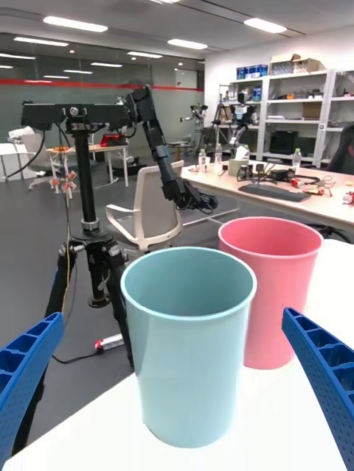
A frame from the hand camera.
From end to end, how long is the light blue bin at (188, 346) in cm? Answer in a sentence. That's around 26.8 cm.
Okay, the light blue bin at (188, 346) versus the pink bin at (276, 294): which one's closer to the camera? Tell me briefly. The light blue bin, by the look of it.
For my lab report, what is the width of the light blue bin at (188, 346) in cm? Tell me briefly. Maybe 13.7 cm.
